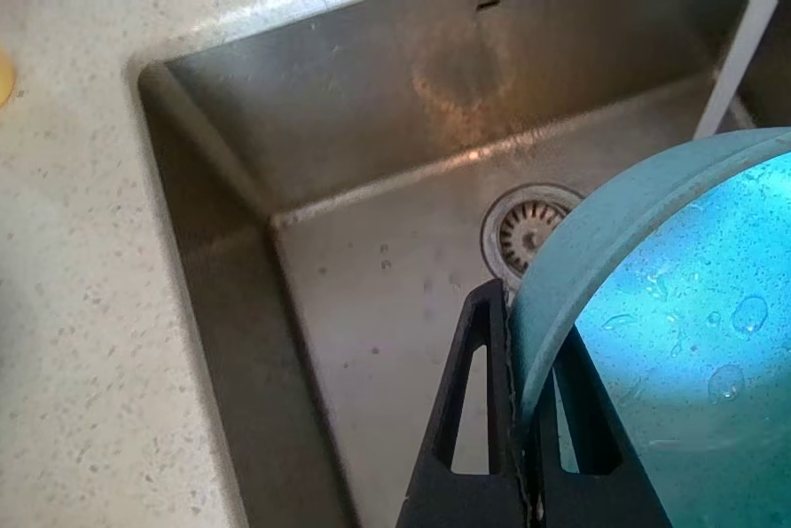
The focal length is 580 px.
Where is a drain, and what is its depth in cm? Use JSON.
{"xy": [533, 207], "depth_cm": 54.5}
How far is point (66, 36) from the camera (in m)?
0.34
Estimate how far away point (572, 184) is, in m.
0.55
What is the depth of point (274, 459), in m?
0.35
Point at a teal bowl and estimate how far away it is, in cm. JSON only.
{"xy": [777, 273], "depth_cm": 16.0}
